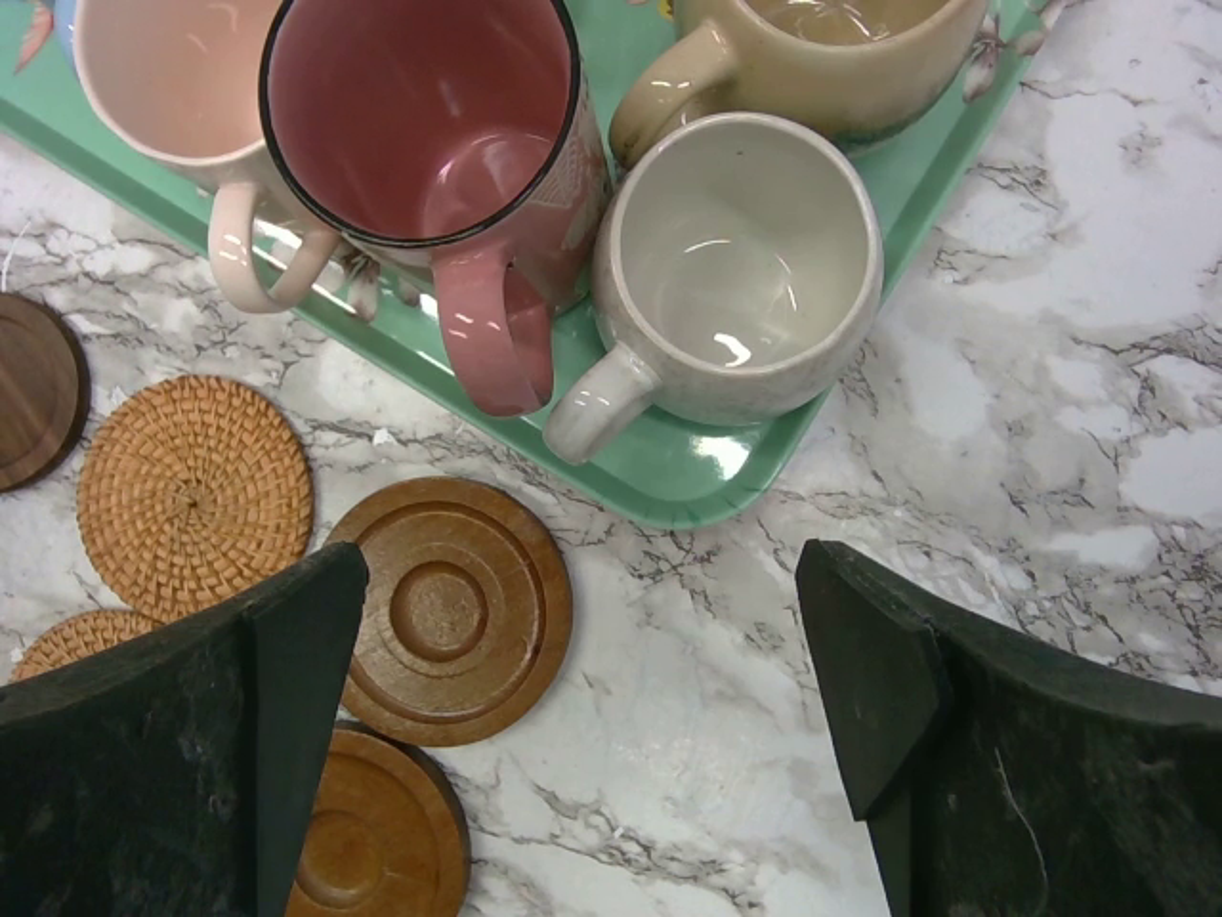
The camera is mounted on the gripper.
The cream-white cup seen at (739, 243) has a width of 8.2 cm.
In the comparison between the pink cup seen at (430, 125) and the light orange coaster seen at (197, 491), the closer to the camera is the pink cup.
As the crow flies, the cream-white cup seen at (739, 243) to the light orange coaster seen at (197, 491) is 24.9 cm.
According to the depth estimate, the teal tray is 30.4 cm from the camera.
